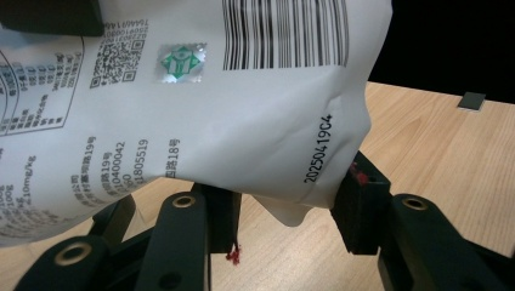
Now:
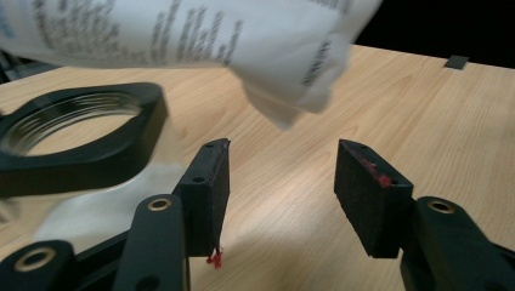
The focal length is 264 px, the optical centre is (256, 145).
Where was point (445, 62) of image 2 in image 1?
[459, 100]
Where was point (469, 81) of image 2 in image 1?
[487, 126]
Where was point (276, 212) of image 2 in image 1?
out of view
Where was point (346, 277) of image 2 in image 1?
out of view
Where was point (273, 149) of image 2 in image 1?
[265, 221]
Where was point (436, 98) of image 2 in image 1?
[450, 149]
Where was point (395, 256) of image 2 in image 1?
on the gripper
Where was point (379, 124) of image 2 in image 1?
hidden
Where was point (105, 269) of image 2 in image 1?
on the gripper
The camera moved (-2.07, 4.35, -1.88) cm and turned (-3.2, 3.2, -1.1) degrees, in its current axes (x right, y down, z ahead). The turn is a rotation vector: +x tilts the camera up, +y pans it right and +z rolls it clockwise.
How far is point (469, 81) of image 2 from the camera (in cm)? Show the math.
Same point in image 1: (487, 126)
Lens distortion: small
Corrected for the turn = (487, 126) rotated by (3.2, -3.2, 1.1) degrees = (464, 116)
Disparity in y = 116 - 81 = 35 px
Pixels from centre = 116 - 145 = -29 px
Depth = (focal length × move down - pixels from centre × move ahead) / disparity = (264 × 4.35 - (-29) × (-1.88)) / 35 = (1148.4 - 54.52) / 35 = 1093.88 / 35 = 31.3 cm
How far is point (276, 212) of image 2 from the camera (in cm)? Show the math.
Same point in image 1: out of view, so can't triangulate
Depth ≈ 17.2 cm
